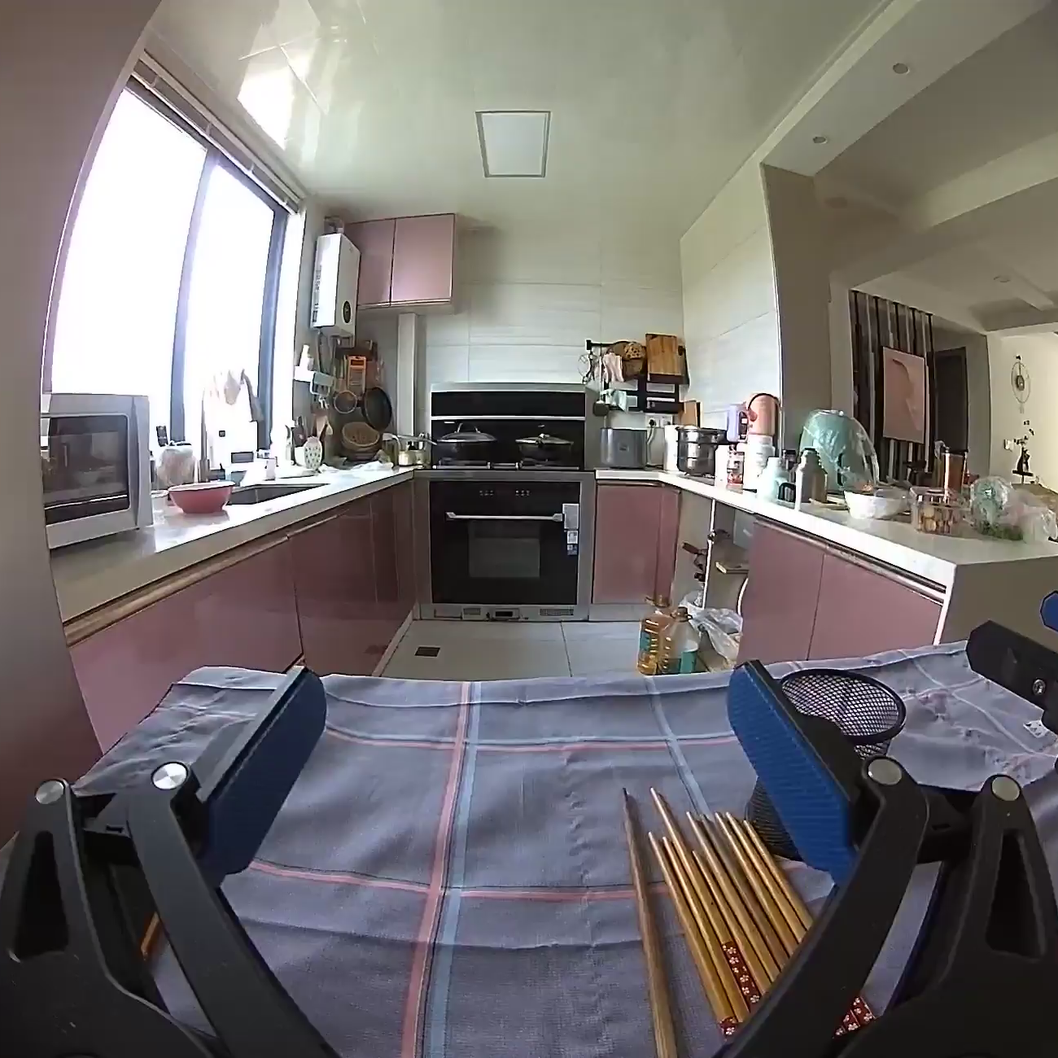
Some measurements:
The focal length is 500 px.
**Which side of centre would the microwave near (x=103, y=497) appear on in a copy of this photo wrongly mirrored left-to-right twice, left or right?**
left

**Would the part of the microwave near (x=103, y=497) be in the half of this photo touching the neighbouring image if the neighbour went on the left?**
yes

